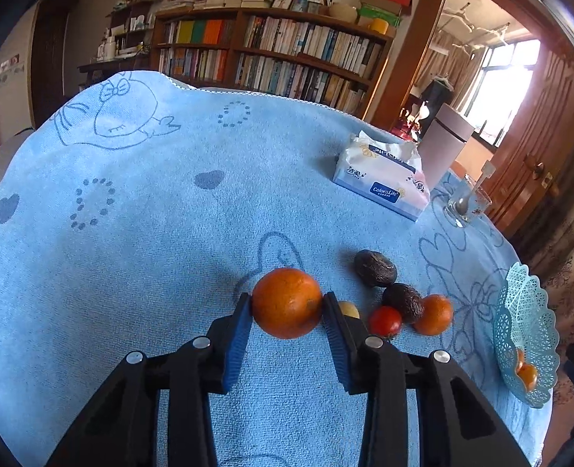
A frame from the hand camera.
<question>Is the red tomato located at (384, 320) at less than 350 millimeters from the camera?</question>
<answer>yes</answer>
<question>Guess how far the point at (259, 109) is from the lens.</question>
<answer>340 millimeters</answer>
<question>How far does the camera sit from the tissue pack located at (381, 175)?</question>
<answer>252 millimeters</answer>
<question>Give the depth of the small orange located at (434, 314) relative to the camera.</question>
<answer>154 millimeters</answer>
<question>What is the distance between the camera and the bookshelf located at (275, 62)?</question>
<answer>1010 millimeters</answer>
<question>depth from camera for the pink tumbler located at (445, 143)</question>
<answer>265 millimeters</answer>
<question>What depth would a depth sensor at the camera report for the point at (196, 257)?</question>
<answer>166 millimeters</answer>
